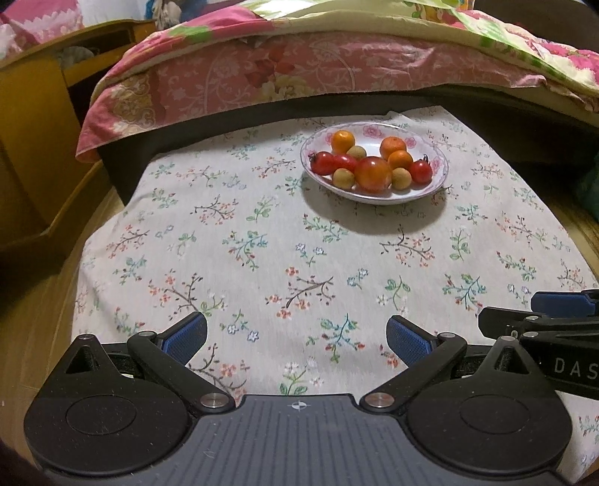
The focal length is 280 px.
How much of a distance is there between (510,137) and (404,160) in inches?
19.17

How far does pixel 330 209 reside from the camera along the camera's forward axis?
0.991ft

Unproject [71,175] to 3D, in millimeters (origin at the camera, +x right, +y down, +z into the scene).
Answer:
(-721, -248, 644)

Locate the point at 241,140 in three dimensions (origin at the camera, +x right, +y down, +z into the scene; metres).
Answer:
(-0.094, -0.185, 0.424)

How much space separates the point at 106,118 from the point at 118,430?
498 mm

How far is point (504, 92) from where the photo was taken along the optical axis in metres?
0.42

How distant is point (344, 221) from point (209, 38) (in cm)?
34.9

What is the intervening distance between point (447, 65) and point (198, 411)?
0.59 m

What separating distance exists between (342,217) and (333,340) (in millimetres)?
140

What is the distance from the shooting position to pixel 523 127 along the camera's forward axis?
488mm

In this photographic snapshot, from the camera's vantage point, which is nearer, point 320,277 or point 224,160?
point 320,277

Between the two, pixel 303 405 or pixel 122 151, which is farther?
pixel 122 151

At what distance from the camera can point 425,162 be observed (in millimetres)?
292

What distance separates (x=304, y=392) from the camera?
0.17m

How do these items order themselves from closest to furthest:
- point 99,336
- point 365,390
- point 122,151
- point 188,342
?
point 188,342 → point 365,390 → point 99,336 → point 122,151

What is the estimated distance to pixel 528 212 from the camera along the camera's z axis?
10.84 inches

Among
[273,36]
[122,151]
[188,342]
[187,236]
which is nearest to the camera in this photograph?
[188,342]

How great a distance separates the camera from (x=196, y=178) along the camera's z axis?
35.8cm

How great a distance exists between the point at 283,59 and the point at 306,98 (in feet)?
0.26

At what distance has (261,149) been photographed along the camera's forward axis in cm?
40.3

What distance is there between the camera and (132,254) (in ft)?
0.90

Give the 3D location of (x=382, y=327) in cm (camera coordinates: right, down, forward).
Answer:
(6.5, 5.8, 20.7)

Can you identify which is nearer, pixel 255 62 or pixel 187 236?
pixel 187 236
